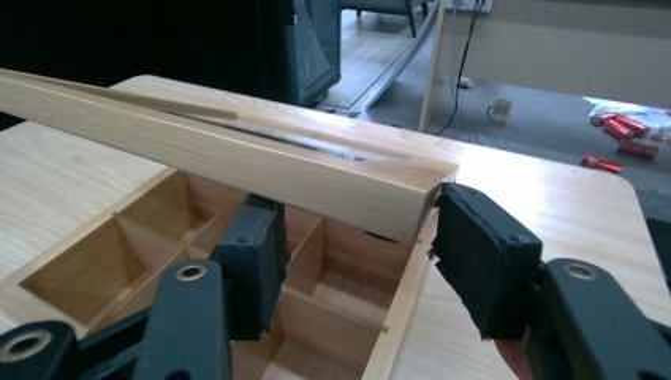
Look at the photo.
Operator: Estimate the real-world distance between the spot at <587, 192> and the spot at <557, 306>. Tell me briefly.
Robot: Approximately 40.5 cm.
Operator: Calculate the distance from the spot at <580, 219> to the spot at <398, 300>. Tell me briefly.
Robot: Somewhere around 26.9 cm.
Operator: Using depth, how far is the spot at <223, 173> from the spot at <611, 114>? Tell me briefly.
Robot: Straight line: 234.7 cm.
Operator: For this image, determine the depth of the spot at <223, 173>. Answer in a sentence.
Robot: The camera is 9.4 cm from the spot at <223, 173>.
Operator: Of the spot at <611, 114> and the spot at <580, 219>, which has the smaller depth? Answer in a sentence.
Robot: I'd say the spot at <580, 219>.
